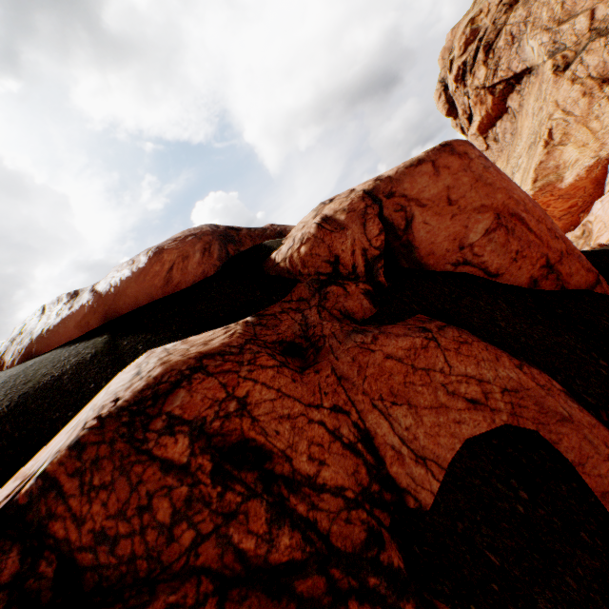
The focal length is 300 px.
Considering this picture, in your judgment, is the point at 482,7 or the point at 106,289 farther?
the point at 482,7

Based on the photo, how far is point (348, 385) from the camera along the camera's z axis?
14.6 ft

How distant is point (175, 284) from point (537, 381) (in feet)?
23.8

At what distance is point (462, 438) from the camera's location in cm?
426

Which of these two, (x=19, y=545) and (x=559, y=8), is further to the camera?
(x=559, y=8)

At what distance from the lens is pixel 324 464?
3611 millimetres

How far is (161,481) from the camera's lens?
2904 mm

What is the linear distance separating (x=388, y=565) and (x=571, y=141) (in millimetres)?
31763

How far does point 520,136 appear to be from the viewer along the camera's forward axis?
27.9 m

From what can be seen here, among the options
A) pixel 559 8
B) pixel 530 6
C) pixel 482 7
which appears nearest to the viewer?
pixel 559 8

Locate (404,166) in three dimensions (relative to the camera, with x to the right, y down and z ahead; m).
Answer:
(2.40, -3.30, 7.27)

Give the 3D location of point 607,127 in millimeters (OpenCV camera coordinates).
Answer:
(21321, -12485, 21422)

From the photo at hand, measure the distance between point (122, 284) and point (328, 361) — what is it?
5.24 metres

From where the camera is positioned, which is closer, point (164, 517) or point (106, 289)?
point (164, 517)

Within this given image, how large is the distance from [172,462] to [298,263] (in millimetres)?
4295

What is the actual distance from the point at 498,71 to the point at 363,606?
39.5 metres

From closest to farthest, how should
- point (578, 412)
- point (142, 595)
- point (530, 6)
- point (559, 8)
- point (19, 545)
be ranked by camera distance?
point (142, 595) < point (19, 545) < point (578, 412) < point (559, 8) < point (530, 6)

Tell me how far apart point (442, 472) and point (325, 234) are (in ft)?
14.7

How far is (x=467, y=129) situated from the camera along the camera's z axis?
34.8 metres

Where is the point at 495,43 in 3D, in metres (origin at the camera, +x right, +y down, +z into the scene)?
(17.83, -24.41, 28.45)

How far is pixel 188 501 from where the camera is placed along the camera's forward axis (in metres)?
2.82

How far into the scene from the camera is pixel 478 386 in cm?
460

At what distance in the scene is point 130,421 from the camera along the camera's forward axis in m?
3.23
